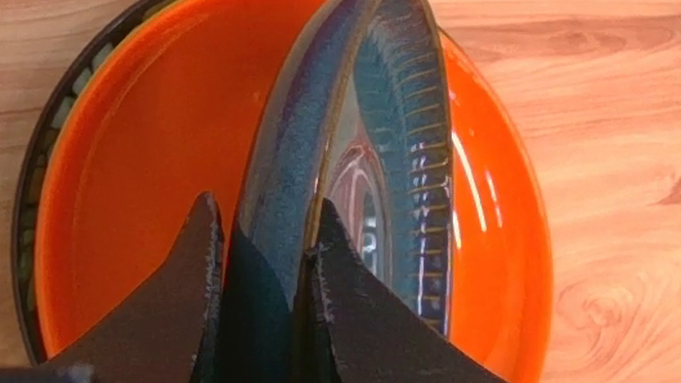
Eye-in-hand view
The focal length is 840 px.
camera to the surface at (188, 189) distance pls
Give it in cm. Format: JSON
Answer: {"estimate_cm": 21.5}
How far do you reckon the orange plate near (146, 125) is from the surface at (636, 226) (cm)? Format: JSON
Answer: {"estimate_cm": 19.8}
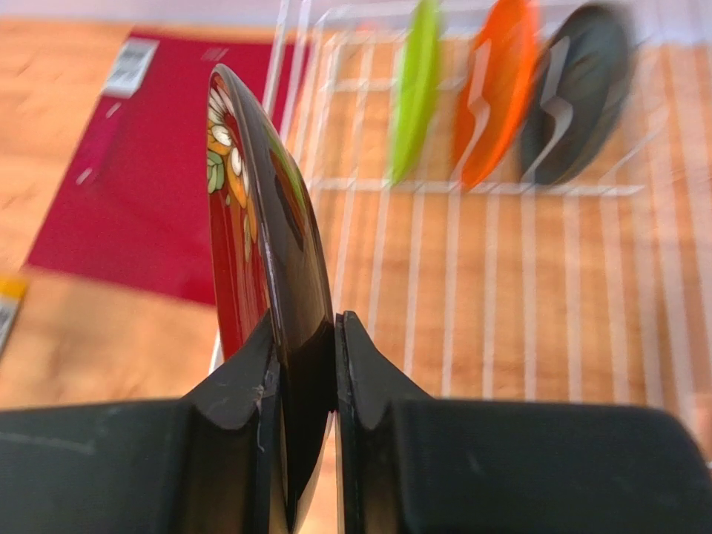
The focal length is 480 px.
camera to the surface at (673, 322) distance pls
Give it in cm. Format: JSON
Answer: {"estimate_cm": 38.3}
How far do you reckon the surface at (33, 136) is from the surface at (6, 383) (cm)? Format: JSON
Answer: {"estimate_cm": 29.1}
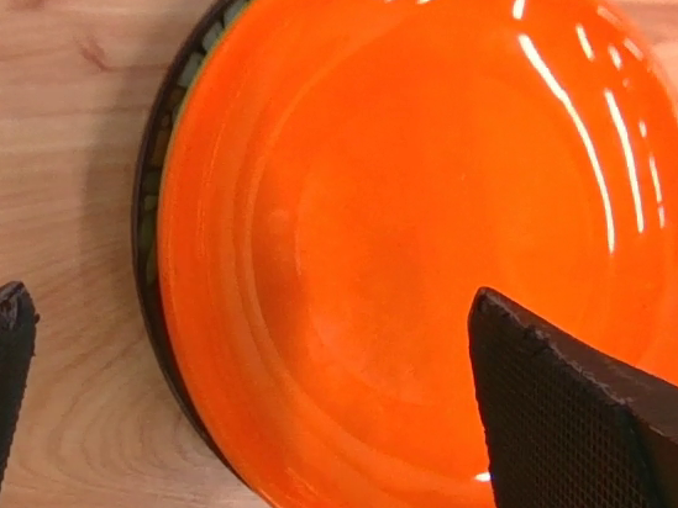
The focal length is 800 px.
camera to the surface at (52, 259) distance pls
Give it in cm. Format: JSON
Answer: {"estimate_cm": 18.3}
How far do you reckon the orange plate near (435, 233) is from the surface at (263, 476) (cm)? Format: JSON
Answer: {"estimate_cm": 7.7}
